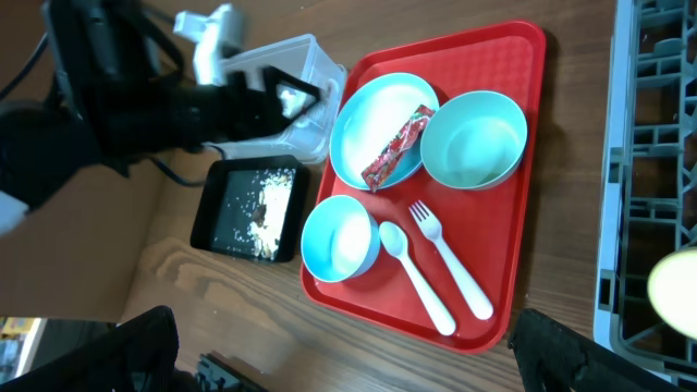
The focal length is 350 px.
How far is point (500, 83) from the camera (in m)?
0.447
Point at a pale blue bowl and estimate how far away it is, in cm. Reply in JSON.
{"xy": [475, 132], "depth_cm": 44.5}
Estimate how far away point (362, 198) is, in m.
0.526
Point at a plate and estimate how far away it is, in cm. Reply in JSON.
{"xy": [378, 109], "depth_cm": 55.3}
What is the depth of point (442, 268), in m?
0.424
